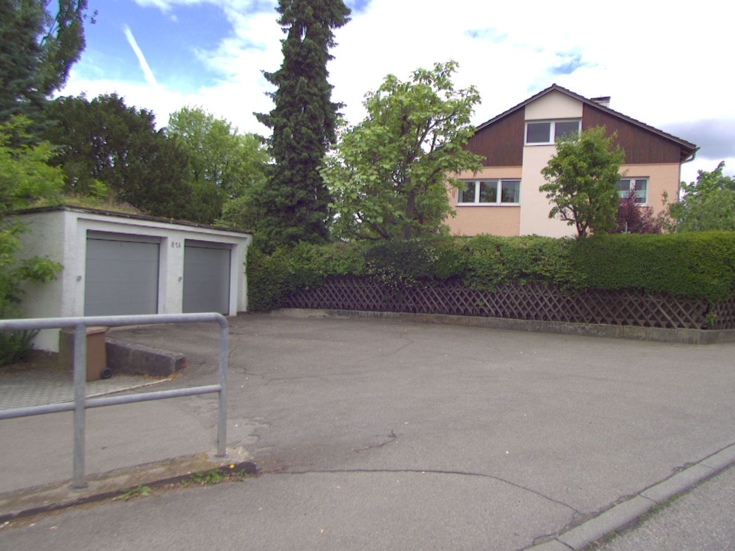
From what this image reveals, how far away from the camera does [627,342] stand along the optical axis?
35.7 feet

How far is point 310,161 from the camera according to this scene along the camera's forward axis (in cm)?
1619

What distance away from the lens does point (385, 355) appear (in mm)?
9633

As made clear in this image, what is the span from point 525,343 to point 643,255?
10.5 feet

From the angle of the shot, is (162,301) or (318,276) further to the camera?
(318,276)

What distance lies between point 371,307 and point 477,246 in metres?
3.55

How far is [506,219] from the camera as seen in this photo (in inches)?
939

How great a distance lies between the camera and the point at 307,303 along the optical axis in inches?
620

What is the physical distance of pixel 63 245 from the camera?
412 inches

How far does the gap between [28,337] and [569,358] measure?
10734 millimetres

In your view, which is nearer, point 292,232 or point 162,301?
point 162,301

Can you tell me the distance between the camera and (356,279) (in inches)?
591

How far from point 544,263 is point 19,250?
11555 millimetres

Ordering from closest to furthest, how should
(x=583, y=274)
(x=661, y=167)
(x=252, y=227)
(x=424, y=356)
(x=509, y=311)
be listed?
(x=424, y=356) < (x=583, y=274) < (x=509, y=311) < (x=252, y=227) < (x=661, y=167)

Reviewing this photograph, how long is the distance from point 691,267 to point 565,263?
2.44 metres

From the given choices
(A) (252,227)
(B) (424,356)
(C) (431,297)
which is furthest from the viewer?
(A) (252,227)

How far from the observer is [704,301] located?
35.7ft

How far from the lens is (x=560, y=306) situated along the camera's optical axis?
12382 millimetres

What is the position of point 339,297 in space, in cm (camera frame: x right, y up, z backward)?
(-82, -62, -1528)

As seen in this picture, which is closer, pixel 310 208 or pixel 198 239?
pixel 198 239

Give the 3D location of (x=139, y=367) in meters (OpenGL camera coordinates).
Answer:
(-4.22, -1.64, -9.60)

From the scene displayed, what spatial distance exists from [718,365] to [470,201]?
16.9 m

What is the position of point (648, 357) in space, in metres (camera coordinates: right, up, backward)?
(4.85, -1.36, -9.13)
